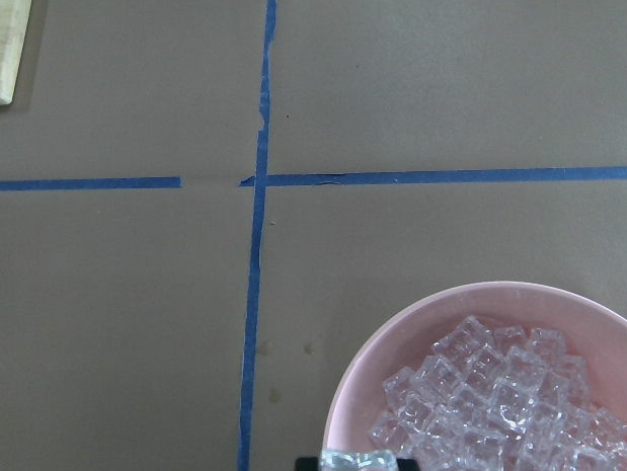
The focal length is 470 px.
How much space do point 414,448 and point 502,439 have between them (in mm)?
55

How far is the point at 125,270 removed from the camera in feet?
1.333

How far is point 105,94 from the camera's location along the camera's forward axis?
0.444 meters

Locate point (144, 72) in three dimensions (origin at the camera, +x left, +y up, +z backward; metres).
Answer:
(0.159, 0.154, -0.442)

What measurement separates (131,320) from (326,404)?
178 mm

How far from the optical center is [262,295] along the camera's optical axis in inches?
15.08

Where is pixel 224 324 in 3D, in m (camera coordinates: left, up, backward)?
(0.073, -0.073, -0.383)

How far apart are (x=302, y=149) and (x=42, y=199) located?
0.246m

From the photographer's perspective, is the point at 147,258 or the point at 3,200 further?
the point at 3,200

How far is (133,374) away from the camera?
388mm

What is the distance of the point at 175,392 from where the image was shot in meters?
0.380

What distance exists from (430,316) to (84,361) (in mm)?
293

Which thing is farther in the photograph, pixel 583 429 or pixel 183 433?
pixel 183 433

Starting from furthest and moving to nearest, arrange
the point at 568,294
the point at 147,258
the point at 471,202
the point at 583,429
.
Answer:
1. the point at 147,258
2. the point at 471,202
3. the point at 583,429
4. the point at 568,294

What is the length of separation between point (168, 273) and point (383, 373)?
0.655 feet

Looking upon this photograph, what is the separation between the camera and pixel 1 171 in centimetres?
44.6

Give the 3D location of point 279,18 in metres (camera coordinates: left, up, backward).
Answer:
(0.032, 0.199, -0.429)

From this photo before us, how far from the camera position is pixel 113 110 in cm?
43.9

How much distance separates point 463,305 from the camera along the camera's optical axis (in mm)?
285

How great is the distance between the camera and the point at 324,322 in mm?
371

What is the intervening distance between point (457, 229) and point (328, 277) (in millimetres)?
108

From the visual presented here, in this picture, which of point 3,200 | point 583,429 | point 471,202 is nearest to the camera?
point 583,429

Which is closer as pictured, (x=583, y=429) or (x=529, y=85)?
(x=583, y=429)
